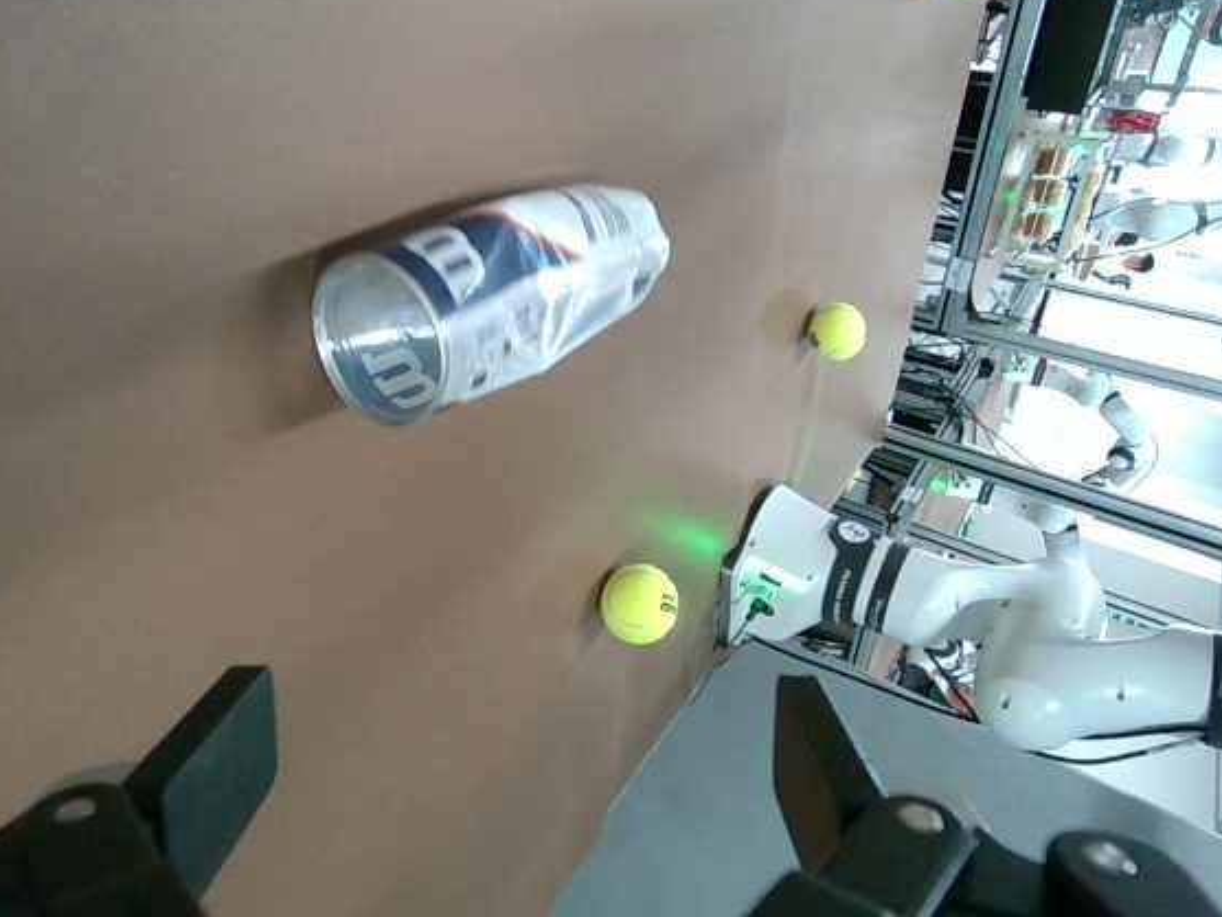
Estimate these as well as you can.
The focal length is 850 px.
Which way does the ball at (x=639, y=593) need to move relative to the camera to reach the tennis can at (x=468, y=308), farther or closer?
closer

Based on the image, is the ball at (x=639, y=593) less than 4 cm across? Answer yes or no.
no

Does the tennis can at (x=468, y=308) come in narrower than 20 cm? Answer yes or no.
yes

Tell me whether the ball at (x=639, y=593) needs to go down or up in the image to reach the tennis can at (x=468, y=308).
up

